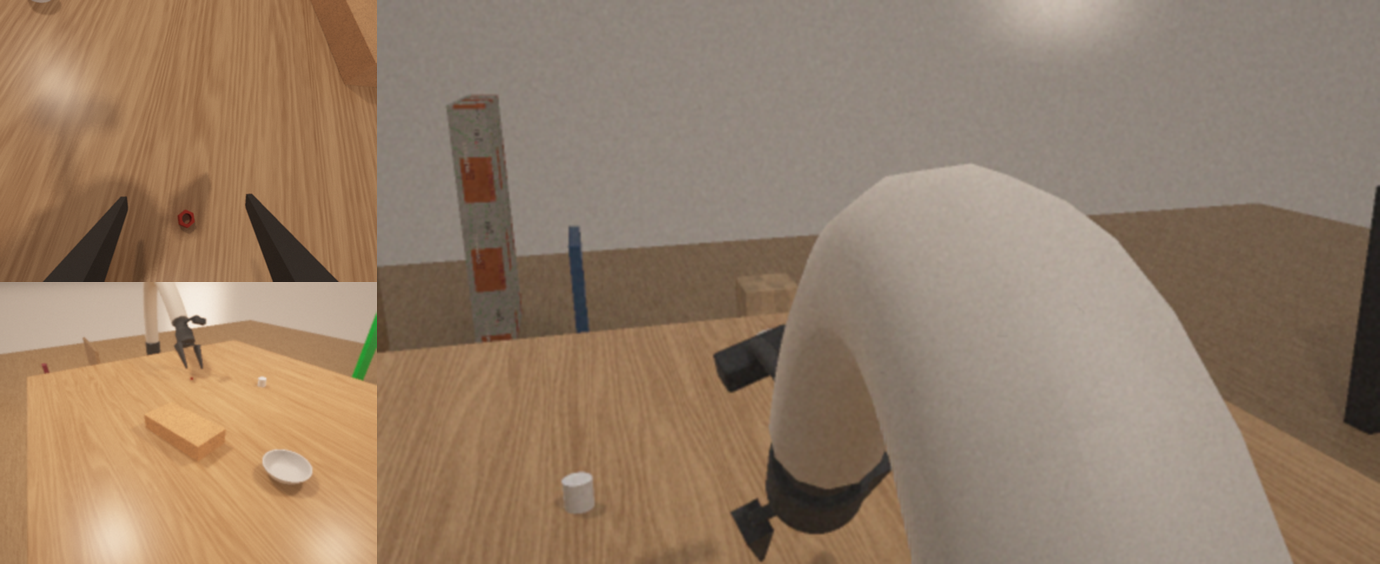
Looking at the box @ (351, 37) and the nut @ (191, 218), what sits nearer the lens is the nut.
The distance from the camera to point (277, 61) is 30.7 cm.
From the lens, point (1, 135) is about 18.7 cm away.
